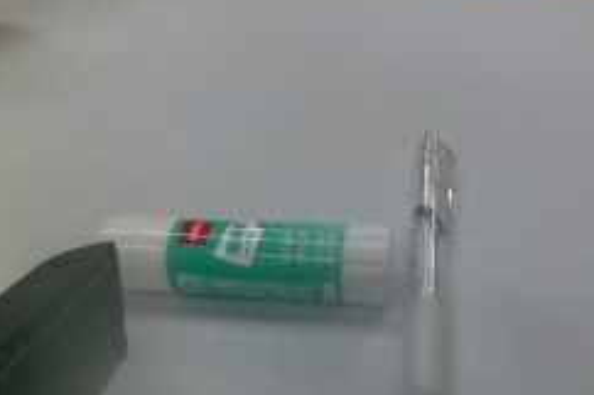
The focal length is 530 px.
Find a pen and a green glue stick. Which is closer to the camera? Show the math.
Pen: pixel (430, 219), depth ≈ 19.9 cm
Green glue stick: pixel (290, 261), depth ≈ 16.4 cm
Compare the depths: 16.4 < 19.9
Answer: green glue stick
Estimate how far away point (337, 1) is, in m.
0.369
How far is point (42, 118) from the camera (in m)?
0.286
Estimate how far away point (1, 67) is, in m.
0.340
